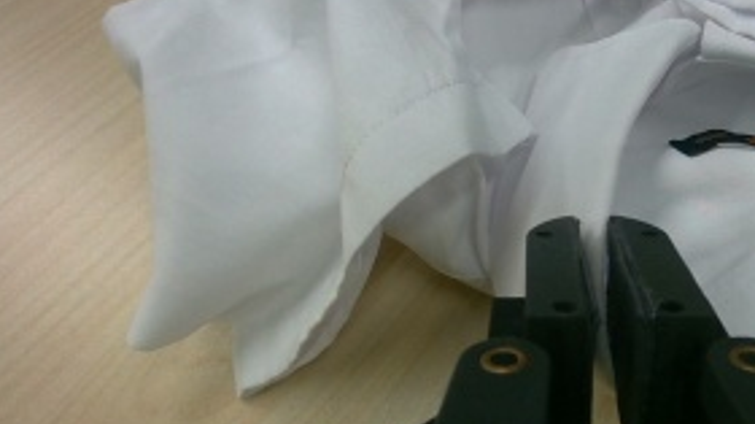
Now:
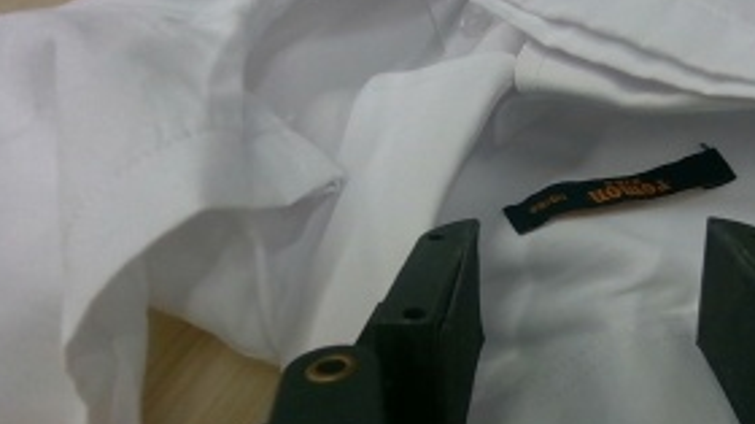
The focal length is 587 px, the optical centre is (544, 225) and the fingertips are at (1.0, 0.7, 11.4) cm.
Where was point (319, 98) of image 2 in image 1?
[497, 55]
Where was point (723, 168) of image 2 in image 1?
out of view
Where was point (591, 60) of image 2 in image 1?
out of view
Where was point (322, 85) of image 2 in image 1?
[501, 45]
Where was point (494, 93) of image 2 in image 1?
[666, 64]
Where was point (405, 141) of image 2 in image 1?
[587, 103]
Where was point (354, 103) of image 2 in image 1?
[541, 67]
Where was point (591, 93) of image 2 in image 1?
out of view
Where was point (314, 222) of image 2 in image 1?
[512, 166]
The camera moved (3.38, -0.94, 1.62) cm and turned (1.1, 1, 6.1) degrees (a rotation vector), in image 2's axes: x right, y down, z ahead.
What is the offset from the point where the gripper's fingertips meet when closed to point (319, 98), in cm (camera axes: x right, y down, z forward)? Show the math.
In image 1: (497, 55)
Lens distortion: small
With the camera's turn undone = (497, 55) rotated by (-1.1, -1, -6.1) degrees = (470, 73)
Parallax in x = 470 - 319 = 151 px
Pixels from centre = 470 - 544 = -74 px
Depth = (focal length * move right - pixels from centre * move ahead) / parallax = (587 * 3.38 - (-74) * 1.62) / 151 = (1984.06 - (-119.88)) / 151 = 2103.94 / 151 = 13.9 cm
Right of the camera = (x - centre x) * depth / focal length = (319 - 544) * 13.9 / 587 = -5.3 cm
Down from the camera = (y - centre y) * depth / focal length = (98 - 225) * 13.9 / 587 = -3.0 cm
Offset = (right, down, depth) - fingertips = (-5.3, -3.0, 13.9) - (1.0, 0.7, 11.4) = (-6.3, -3.7, 2.5) cm
Between the fingers? no
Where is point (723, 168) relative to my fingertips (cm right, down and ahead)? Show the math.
In image 1: out of view, so can't triangulate
Depth ~ 12.1 cm
Right of the camera = (x - centre x) * depth / focal length = (723 - 544) * 12.1 / 587 = 3.7 cm
Down from the camera = (y - centre y) * depth / focal length = (168 - 225) * 12.1 / 587 = -1.2 cm
Offset = (right, down, depth) - fingertips = (3.7, -1.2, 12.1) - (1.0, 0.7, 11.4) = (2.7, -1.9, 0.7) cm
Between the fingers? maybe
